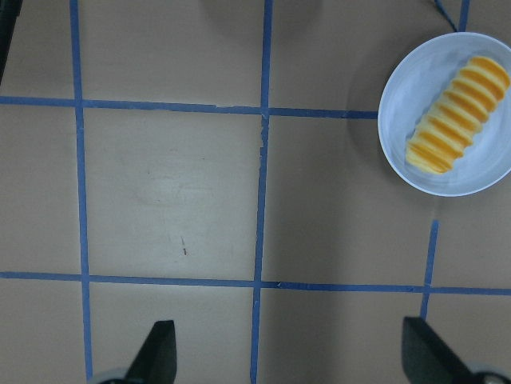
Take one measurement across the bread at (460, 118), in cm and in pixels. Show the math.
True size: about 6.5 cm
Edges: (437, 100), (478, 132)
Size in pixels = sqrt((478 - 437)^2 + (132 - 100)^2) = 52 px
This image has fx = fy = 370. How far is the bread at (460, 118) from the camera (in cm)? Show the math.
Distance = focal length * true size / size in pixels = 370 * 6.5 / 52 = 46.2 cm
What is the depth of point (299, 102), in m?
0.481
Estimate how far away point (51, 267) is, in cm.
52.7
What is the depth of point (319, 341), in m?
0.553
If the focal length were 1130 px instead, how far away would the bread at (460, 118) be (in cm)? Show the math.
Distance = focal length * true size / size in pixels = 1130 * 6.5 / 52 = 141.2 cm
